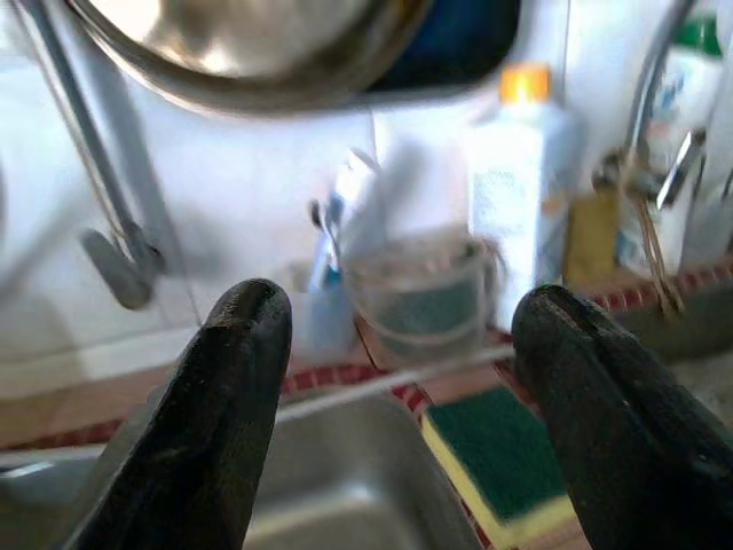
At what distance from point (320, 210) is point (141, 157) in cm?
15.3

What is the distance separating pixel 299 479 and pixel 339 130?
31.5cm

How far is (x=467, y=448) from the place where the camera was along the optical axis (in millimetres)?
289

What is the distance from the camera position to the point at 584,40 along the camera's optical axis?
0.42 meters

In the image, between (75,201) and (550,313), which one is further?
(75,201)

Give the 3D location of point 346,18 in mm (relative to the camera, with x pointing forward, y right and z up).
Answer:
(285, -14, 157)

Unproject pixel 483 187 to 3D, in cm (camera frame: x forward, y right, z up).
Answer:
(38.5, 9.6, 7.1)

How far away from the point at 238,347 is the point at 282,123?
335 mm

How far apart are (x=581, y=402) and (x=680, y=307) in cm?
49.5

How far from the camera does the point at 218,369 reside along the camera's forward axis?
0.07 meters

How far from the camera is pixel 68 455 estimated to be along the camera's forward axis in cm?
34.9

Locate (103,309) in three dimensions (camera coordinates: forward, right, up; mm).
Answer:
(400, -232, -33)

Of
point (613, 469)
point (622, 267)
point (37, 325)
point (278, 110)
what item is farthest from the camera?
point (622, 267)

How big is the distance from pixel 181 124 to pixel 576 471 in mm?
365

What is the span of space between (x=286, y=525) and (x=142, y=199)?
31.9 centimetres

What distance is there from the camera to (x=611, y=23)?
0.42 metres

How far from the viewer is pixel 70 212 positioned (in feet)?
1.18

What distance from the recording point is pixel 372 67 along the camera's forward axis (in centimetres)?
32.7

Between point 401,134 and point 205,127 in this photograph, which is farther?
point 401,134

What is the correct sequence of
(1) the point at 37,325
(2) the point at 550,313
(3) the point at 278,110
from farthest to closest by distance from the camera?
(1) the point at 37,325 > (3) the point at 278,110 > (2) the point at 550,313

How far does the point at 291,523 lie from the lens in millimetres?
430

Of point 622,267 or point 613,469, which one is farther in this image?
point 622,267

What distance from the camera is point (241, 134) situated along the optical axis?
14.66 inches
